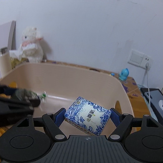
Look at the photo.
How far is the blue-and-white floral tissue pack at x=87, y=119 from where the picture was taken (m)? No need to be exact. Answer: Around 0.12 meters
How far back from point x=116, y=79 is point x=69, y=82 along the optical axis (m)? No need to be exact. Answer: Around 0.04 meters
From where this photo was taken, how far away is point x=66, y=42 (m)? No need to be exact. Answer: Around 0.51 meters
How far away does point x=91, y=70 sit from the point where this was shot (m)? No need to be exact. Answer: Around 0.25 meters
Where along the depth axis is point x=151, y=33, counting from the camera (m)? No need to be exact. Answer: Around 0.38 meters
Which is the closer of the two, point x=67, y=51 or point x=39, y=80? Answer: Point x=39, y=80
